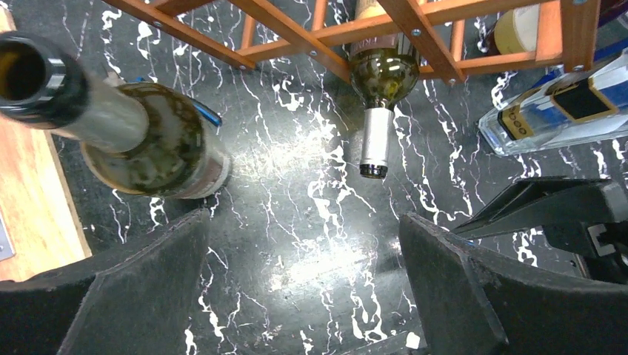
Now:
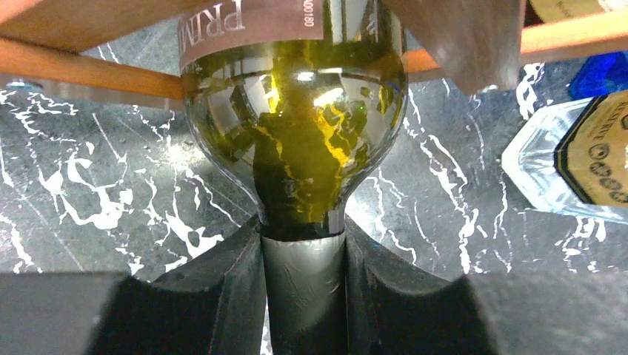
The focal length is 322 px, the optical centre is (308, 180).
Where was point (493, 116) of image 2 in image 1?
[476, 101]
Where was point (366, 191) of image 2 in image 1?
[403, 122]
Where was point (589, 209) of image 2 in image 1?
[514, 144]
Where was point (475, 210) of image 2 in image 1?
[460, 146]
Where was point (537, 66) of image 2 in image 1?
[504, 81]
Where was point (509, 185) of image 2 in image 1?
[481, 138]
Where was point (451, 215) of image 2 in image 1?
[446, 145]
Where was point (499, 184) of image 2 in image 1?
[476, 136]
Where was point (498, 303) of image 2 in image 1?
on the gripper
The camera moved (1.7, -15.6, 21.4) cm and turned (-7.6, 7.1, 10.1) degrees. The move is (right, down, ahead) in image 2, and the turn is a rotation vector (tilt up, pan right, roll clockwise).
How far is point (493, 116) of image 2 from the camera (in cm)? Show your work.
Same point in image 1: (476, 101)
Lens distortion: small
Without the rotation = (476, 101) rotated by (7.6, -7.1, -10.1) degrees = (415, 34)
Shift in y = 34 − 116 = -82 px
Pixels from centre = 34 − 180 = -146 px
Depth = (focal length × move down − pixels from centre × move ahead) / shift = (322 × (-15.6) − (-146) × 21.4) / (-82) = (-5023.2 − (-3124.4)) / (-82) = -1898.8 / (-82) = 23.2 cm
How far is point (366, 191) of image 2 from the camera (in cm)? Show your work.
Same point in image 1: (403, 122)
Lens distortion: small
Without the rotation = (403, 122) rotated by (7.6, -7.1, -10.1) degrees = (348, 66)
Shift in y = 66 − 191 = -125 px
Pixels from centre = 66 − 180 = -114 px
Depth = (focal length × move down − pixels from centre × move ahead) / shift = (322 × (-15.6) − (-114) × 21.4) / (-125) = (-5023.2 − (-2439.6)) / (-125) = -2583.6 / (-125) = 20.7 cm
